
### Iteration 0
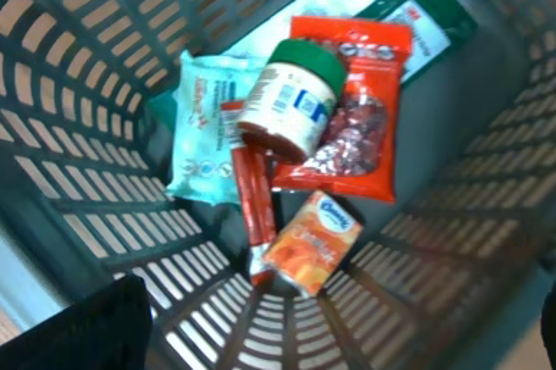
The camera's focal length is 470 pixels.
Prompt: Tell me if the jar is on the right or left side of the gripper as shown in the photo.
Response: Left

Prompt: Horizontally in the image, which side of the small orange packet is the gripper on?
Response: Right

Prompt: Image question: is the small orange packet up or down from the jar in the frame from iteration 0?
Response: Down

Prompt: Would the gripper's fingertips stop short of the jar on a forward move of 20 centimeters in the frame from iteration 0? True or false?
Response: True


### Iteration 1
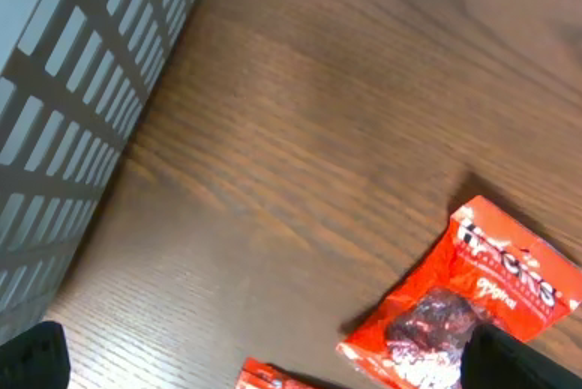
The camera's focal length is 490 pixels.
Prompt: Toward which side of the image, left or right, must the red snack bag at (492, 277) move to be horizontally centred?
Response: Left

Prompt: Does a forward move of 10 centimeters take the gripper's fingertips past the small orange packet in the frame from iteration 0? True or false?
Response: False

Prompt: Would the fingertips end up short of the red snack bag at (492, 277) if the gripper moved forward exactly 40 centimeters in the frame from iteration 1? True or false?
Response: False

